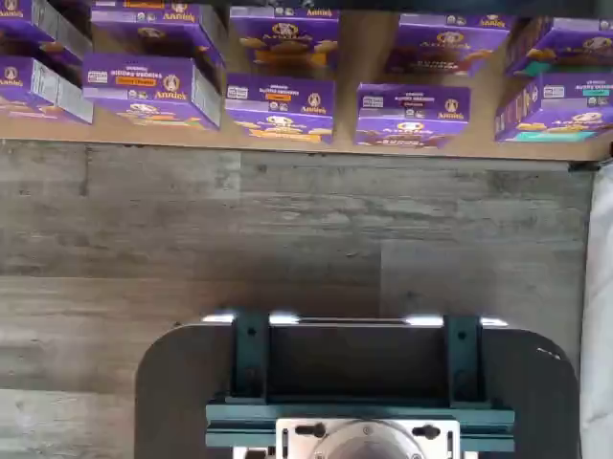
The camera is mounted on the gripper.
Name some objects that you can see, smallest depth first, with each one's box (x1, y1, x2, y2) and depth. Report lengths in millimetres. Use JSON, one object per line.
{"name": "purple cracker box", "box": [495, 73, 613, 142], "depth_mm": 719}
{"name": "purple cracker box", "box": [355, 83, 470, 148], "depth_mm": 724}
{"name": "purple cracker box", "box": [225, 74, 334, 143], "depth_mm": 727}
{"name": "purple cracker box", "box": [83, 54, 221, 129], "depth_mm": 729}
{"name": "purple cracker box", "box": [0, 55, 93, 124], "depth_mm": 731}
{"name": "purple cracker box", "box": [91, 0, 227, 66], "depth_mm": 754}
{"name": "purple cracker box", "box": [506, 17, 613, 76], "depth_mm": 762}
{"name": "purple cracker box", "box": [386, 13, 514, 75], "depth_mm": 776}
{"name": "purple cracker box", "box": [230, 7, 339, 69], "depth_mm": 790}

